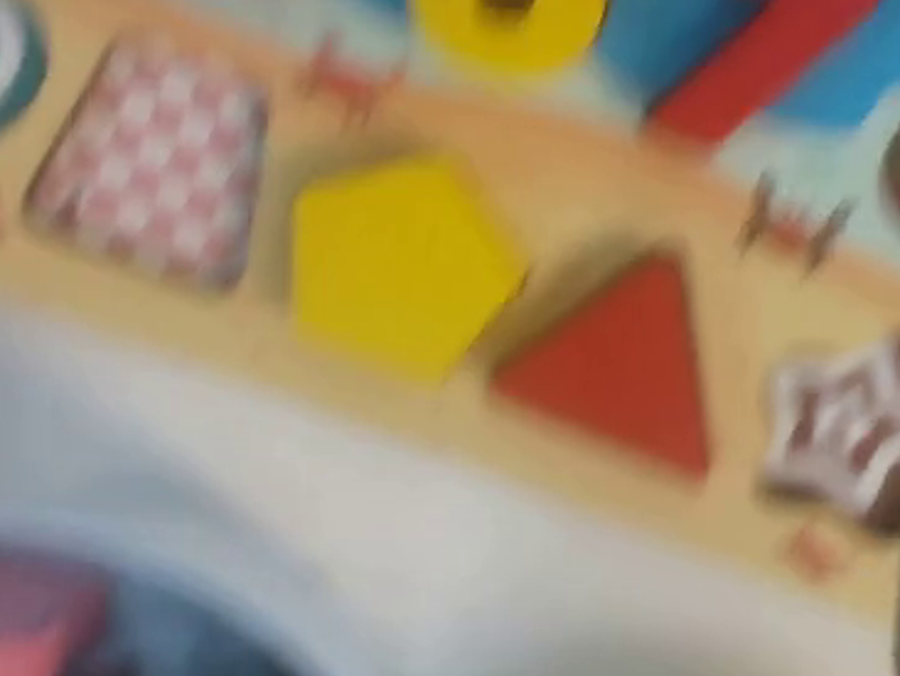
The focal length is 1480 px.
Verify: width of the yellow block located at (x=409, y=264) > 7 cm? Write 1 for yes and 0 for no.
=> 0
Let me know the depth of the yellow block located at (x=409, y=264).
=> 23.1 cm
